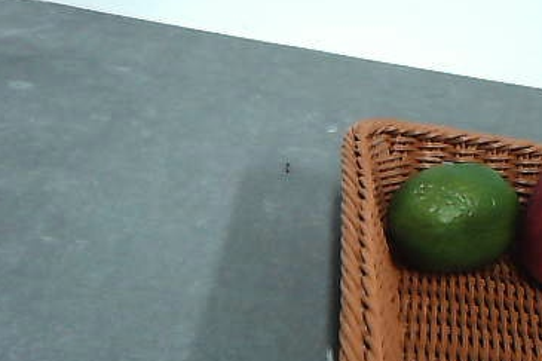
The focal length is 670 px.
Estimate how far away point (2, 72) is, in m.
0.53
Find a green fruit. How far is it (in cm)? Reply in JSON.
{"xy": [452, 214], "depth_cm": 33.7}
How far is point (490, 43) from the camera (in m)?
0.71
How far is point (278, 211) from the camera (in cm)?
42.0
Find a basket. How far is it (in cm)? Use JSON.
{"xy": [419, 332], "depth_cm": 32.4}
